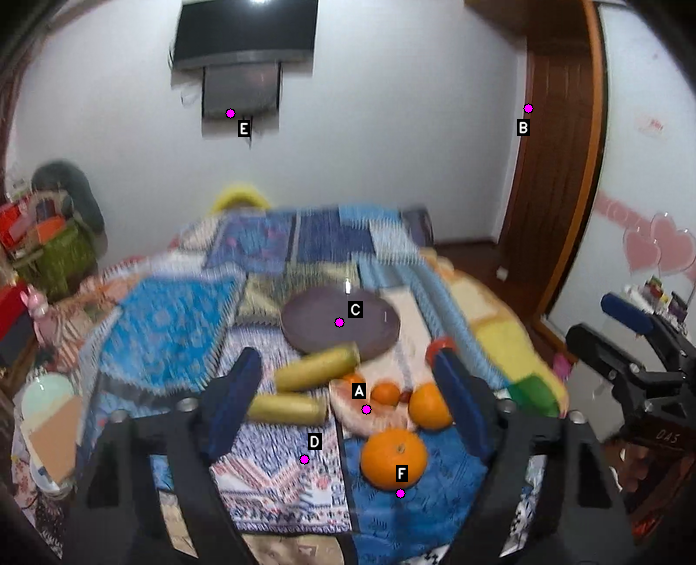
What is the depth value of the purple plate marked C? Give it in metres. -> 0.444
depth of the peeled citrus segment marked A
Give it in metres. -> 0.278
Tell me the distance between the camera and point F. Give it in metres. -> 0.202
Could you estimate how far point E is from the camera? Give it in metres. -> 1.020
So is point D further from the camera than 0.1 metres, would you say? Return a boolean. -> True
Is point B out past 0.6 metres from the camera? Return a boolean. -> True
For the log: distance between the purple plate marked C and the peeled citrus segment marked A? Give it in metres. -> 0.185
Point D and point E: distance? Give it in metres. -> 1.378
